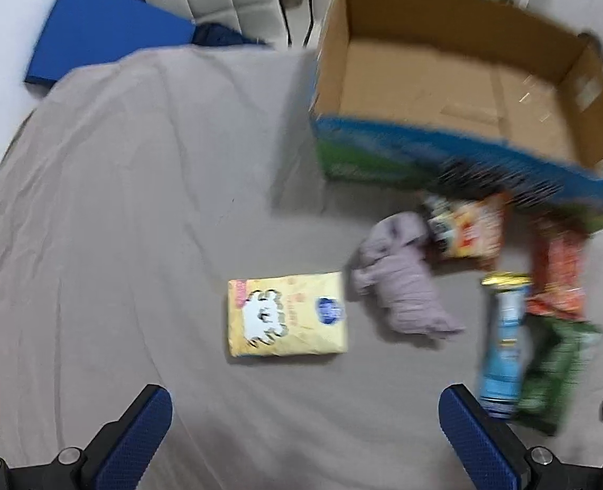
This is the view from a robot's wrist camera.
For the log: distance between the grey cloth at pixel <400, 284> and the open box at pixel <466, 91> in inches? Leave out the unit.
10.1

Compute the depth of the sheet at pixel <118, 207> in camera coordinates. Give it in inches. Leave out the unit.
13.6

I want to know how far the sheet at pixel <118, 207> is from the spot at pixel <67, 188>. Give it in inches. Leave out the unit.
4.7

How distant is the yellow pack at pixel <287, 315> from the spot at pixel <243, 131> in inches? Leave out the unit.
8.4

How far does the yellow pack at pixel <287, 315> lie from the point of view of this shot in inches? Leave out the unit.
10.2

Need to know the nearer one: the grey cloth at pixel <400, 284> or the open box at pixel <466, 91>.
grey cloth

